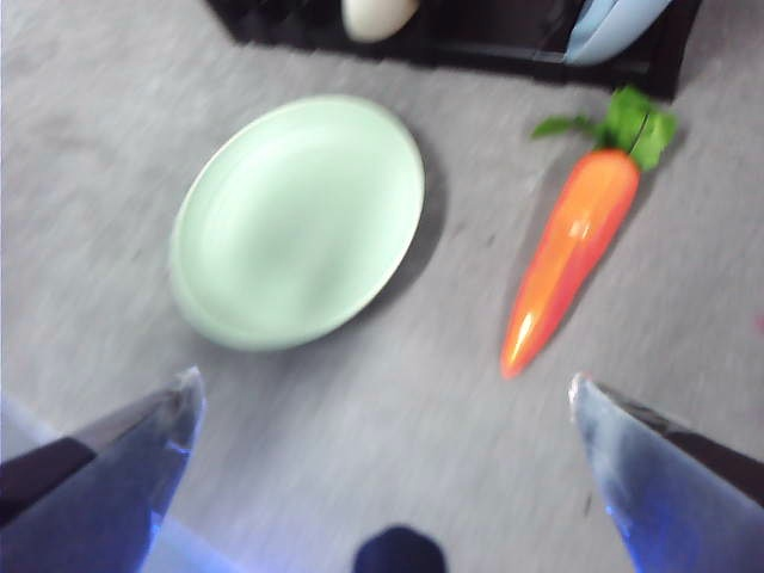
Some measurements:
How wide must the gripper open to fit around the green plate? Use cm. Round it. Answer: Looks like 21 cm.
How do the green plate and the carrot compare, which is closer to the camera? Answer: The nearer one is the carrot.
